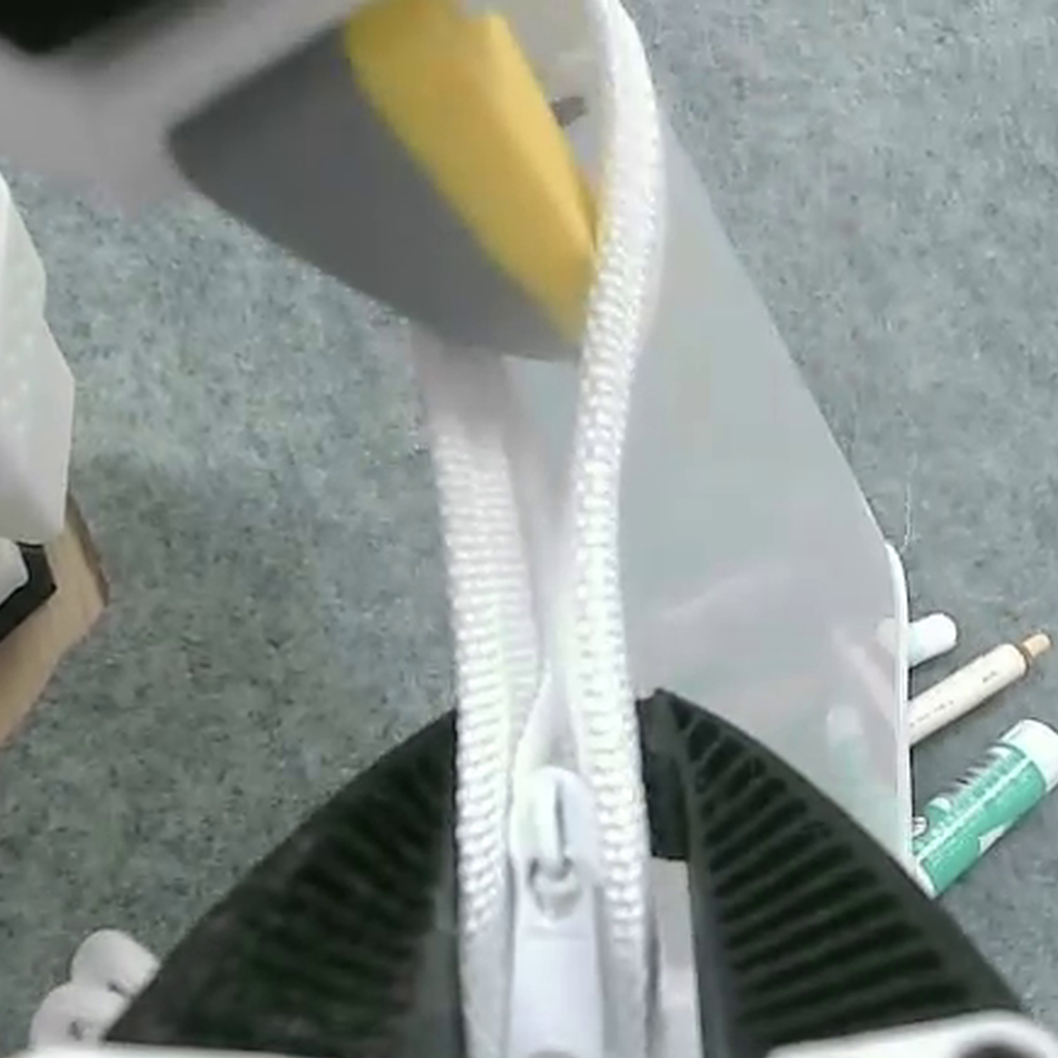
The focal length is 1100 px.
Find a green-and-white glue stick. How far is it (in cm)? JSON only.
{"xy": [1025, 764], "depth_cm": 30.4}
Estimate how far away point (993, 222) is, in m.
0.37
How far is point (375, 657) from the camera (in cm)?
27.5
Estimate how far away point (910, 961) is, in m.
0.09
